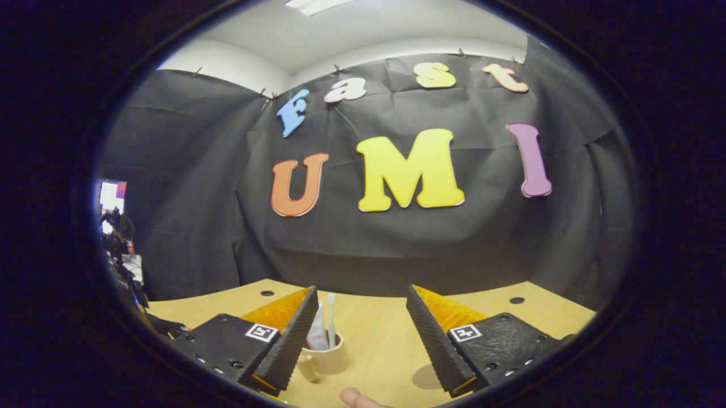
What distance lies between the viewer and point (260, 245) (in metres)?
0.86

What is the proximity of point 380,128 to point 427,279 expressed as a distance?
0.73 m

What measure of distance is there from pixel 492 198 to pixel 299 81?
1.98 metres

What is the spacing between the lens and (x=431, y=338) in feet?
0.23

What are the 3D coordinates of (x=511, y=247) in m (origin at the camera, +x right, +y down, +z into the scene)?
(0.514, 0.156, 0.477)

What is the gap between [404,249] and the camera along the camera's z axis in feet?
2.01

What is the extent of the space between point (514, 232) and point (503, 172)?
0.786 ft

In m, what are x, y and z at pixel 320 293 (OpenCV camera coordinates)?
(-0.172, 0.375, 0.635)

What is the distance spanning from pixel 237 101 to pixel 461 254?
6.499 ft

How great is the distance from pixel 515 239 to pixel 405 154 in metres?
0.56

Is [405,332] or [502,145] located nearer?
[405,332]

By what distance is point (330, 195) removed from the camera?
30.88 inches

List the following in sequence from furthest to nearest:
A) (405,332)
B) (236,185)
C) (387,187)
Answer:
(236,185)
(387,187)
(405,332)

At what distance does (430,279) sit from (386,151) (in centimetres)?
58.3

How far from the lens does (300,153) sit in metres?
0.92

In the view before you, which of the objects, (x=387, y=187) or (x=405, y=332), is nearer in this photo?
(x=405, y=332)

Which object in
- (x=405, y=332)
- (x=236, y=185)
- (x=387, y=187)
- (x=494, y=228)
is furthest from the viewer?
(x=236, y=185)

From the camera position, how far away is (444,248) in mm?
562

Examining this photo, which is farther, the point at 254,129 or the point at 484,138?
the point at 254,129

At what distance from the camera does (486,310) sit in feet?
1.19

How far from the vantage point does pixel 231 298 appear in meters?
0.45

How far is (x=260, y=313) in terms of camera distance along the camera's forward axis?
0.08 meters

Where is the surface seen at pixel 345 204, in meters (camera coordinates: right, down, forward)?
(-0.078, -0.021, 0.745)
